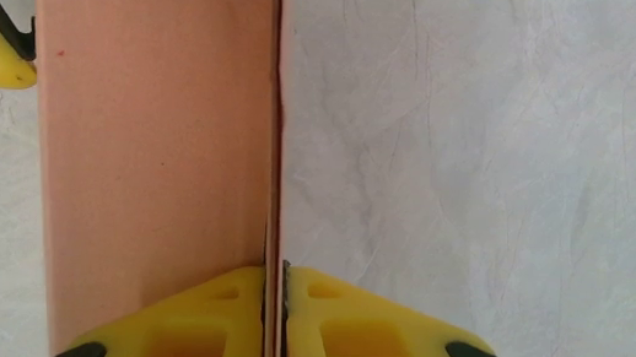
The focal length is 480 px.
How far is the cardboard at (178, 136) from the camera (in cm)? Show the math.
Actual size ~ 3.8 cm
Endpoints: (42, 136), (280, 136)
Size in the image = 280 - 42 = 238 px
Depth = focal length * actual size / size in the image = 480 * 3.8 / 238 = 7.7 cm
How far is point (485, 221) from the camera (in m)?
0.26
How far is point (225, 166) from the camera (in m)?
0.08
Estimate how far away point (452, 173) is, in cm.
24.2
